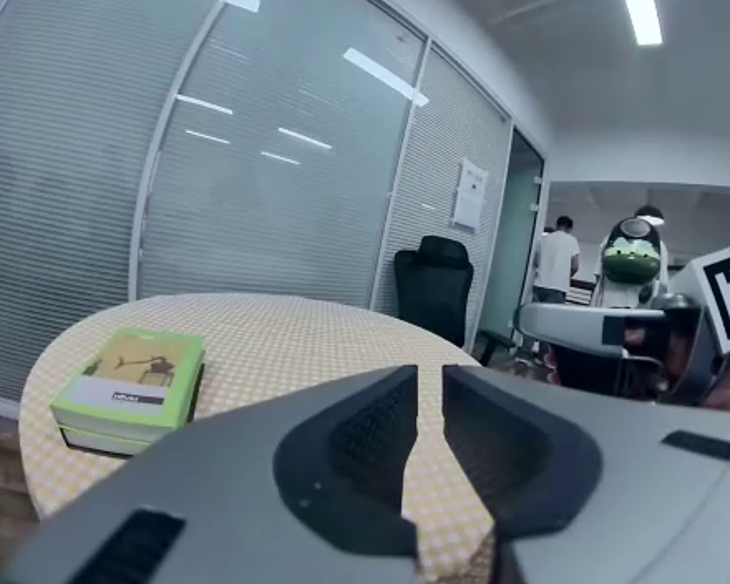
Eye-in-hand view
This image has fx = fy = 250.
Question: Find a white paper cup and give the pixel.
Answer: The camera can't see the white paper cup from here.

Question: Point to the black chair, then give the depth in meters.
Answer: 433,289, 1.37 m

